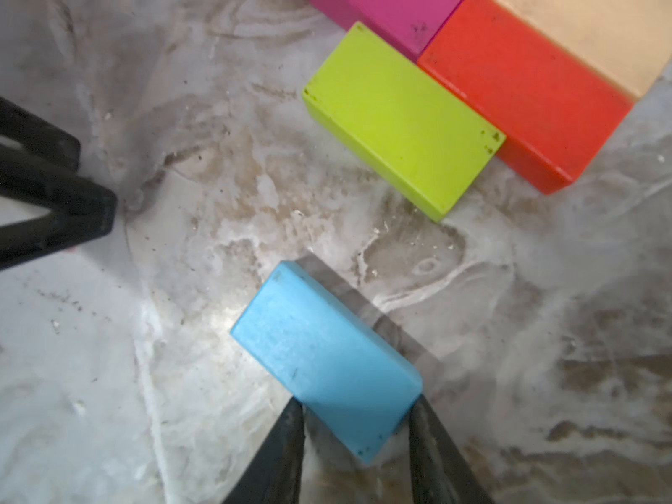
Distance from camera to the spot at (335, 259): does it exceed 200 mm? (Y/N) N
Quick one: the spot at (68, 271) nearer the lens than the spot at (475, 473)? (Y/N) N
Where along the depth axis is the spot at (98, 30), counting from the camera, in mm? Approximately 125 mm
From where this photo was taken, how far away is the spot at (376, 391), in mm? Approximately 85 mm
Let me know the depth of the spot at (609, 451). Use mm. Approximately 84 mm
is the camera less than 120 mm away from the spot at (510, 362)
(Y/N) Y
